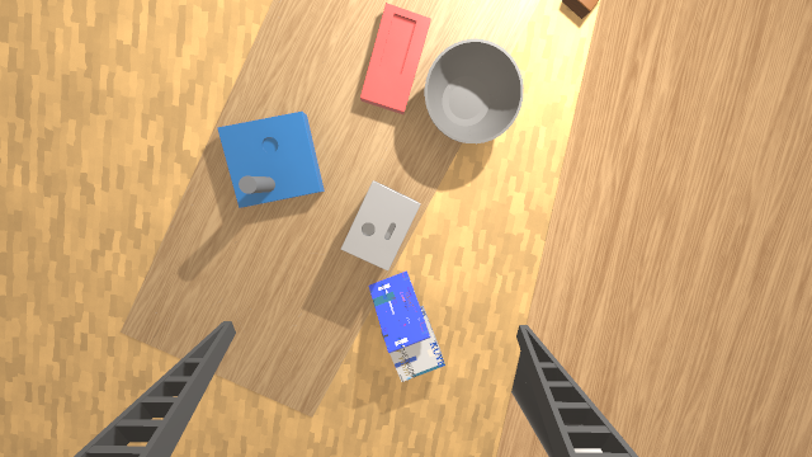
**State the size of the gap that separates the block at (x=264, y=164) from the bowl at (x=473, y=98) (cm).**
13.8

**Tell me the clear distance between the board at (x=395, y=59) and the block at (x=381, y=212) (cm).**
8.6

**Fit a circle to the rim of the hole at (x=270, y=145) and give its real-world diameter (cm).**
1.8

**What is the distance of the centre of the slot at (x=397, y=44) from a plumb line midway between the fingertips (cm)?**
20.2

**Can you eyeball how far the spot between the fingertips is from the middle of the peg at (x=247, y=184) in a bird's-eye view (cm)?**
14.3

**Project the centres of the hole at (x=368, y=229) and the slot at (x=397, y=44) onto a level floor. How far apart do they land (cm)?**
20.9

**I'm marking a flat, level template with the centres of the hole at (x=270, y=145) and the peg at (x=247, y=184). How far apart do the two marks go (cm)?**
4.5

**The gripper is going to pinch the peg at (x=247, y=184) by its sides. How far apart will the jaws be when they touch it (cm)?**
1.8

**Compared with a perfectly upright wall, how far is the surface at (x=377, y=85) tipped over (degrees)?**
90

